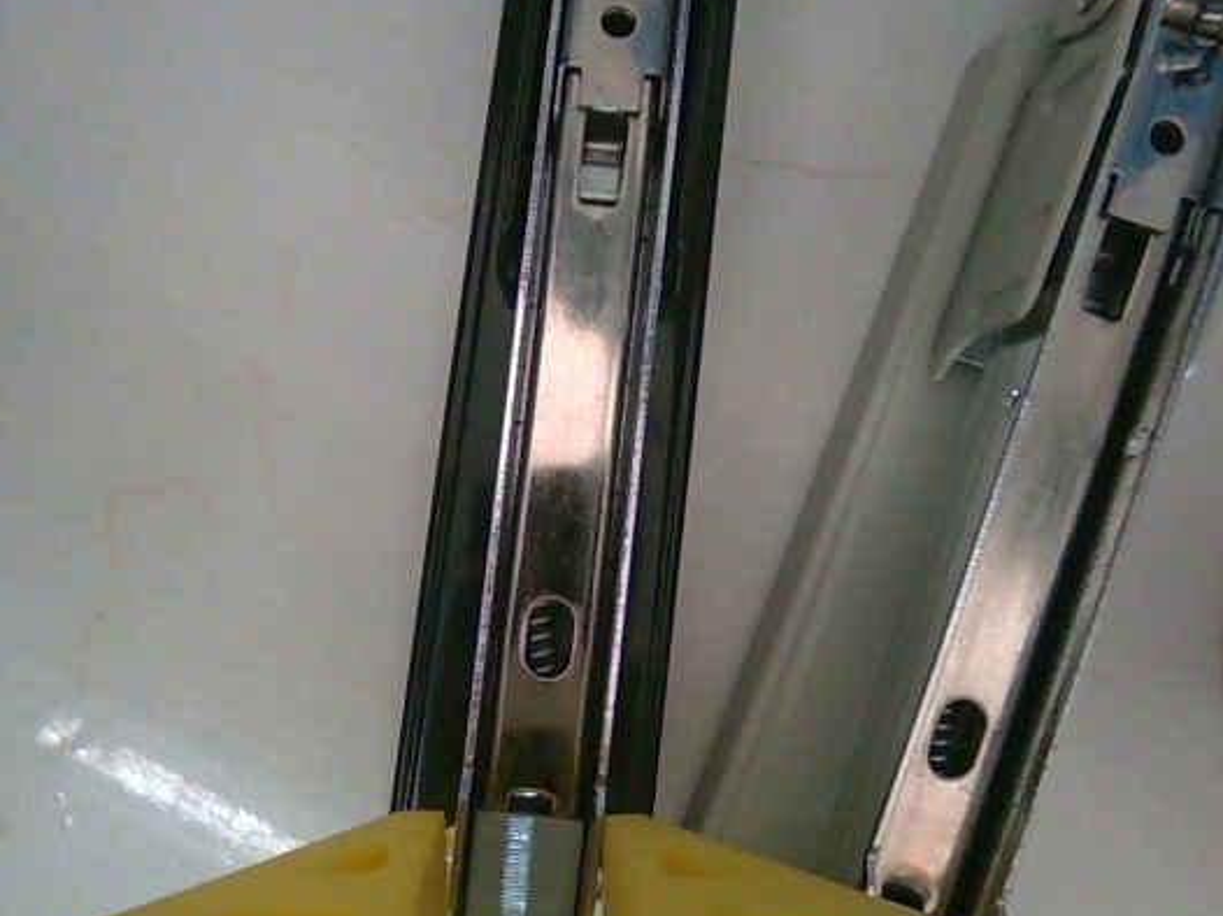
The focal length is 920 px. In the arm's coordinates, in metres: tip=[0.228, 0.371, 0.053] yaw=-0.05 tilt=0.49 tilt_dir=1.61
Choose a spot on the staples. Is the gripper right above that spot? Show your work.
Staples: pixel (515, 893)
Where the gripper would land: (527, 853)
Error right in the image ≈ -0.001 m
Error up in the image ≈ -0.004 m
Image right, in the arm's axes = (cos(yaw), sin(yaw)) = (cos(-0.05), sin(-0.05)) = (0.999, -0.050)
Image up, in the arm's axes = (-sin(yaw), cos(yaw)) = (0.050, 0.999)
Move = error right × image right + error up × image up = -0.001 × (0.999, -0.050) + (-0.004) × (0.050, 0.999) = (-0.001, -0.004) m
New position = tip + move = (0.228, 0.371) + (-0.001, -0.004) = (0.227, 0.367) m
Length of the move = √((-0.001)² + (-0.004)²) = 0.004 m
Lined up (within 0.02 m)? 0.004 < 0.02, so yes
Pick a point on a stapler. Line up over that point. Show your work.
Stapler: pixel (566, 440)
Where the gripper would land: (527, 853)
Error right in the image ≈ 0.004 m
Error up in the image ≈ 0.044 m
Image right, in the arm's axes = (cos(yaw), sin(yaw)) = (cos(-0.05), sin(-0.05)) = (0.999, -0.050)
Image up, in the arm's axes = (-sin(yaw), cos(yaw)) = (0.050, 0.999)
Move = error right × image right + error up × image up = 0.004 × (0.999, -0.050) + 0.044 × (0.050, 0.999) = (0.006, 0.044) m
New position = tip + move = (0.228, 0.371) + (0.006, 0.044) = (0.234, 0.415) m
Length of the move = √(0.006² + 0.044²) = 0.044 m
Already lined up (within 0.02 m)? 0.044 ≥ 0.02, so no
